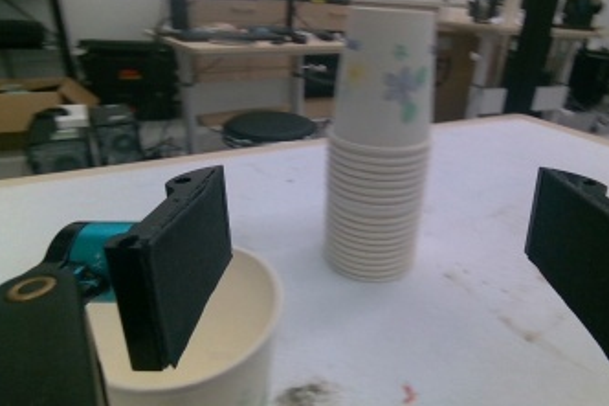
Estimate the top paper cup at pixel (384,101)'s real width, not how big it looks in the image. Tell me briefly.
Answer:
Roughly 2.3 inches.
how far away is the top paper cup at pixel (384,101) from the camera in this shot
Answer in a sentence.
Answer:
I'd say 9.3 inches.
